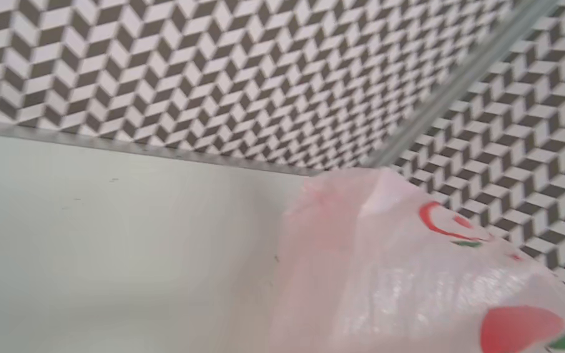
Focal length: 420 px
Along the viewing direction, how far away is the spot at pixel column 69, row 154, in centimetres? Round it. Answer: It's about 45 centimetres away.
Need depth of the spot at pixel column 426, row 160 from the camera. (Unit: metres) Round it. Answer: It's about 0.82 metres away.
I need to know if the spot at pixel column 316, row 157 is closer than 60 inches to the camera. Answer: Yes
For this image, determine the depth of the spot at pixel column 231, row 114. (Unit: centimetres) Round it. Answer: It's 60 centimetres away.
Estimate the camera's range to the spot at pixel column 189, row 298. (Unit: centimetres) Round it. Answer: It's about 45 centimetres away.
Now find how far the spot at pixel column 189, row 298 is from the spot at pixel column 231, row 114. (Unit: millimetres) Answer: ~262 millimetres
